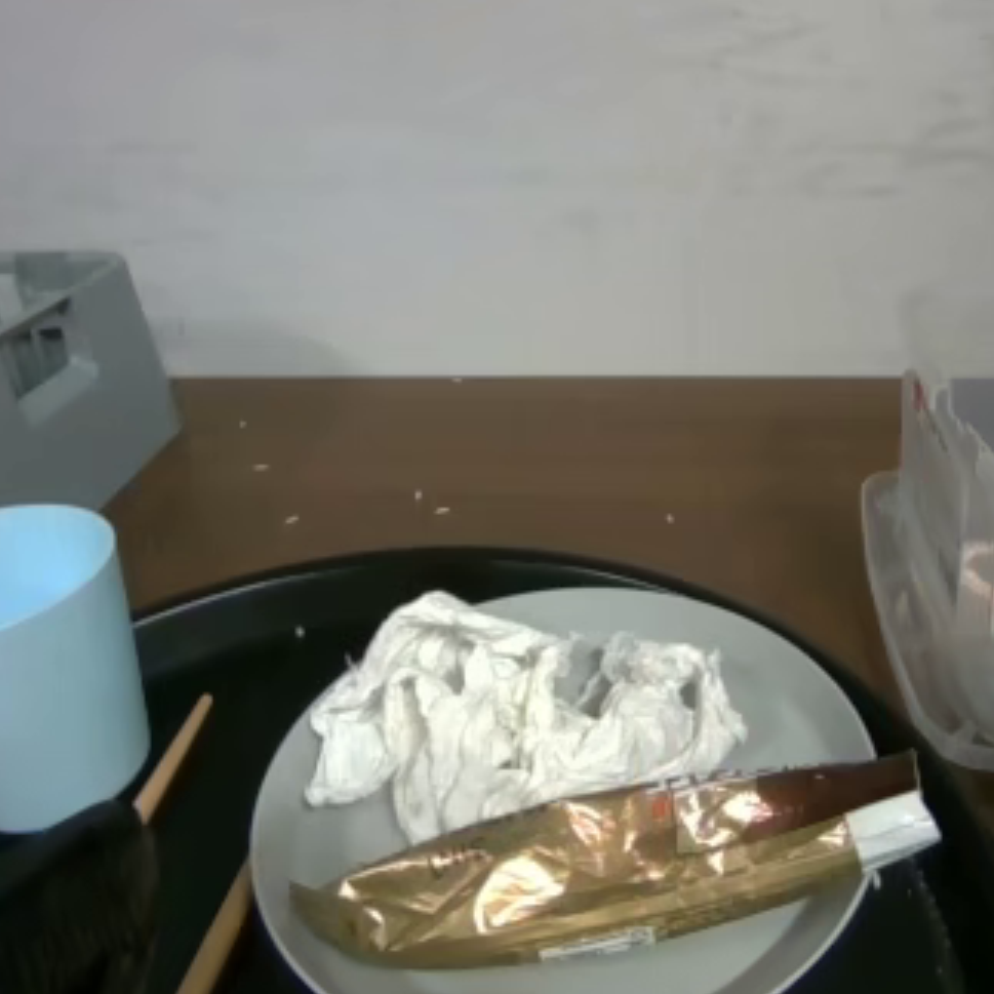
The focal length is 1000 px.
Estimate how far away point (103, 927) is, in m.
0.09
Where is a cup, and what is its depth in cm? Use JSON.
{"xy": [1, 721], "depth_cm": 28.2}
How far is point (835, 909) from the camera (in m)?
0.27
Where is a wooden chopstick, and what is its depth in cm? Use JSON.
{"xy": [173, 755], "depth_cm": 33.6}
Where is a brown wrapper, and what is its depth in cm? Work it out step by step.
Pixel: (610, 869)
Edge pixels: (314, 929), (848, 823)
Size in pixels = √((848 − 314)² + (929 − 823)²) = 544 px
Actual size ≈ 14.5 cm
Depth = focal length × actual size ÷ size in pixels = 1000 × 14.5 ÷ 544 = 26.7 cm
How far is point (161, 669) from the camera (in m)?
0.38
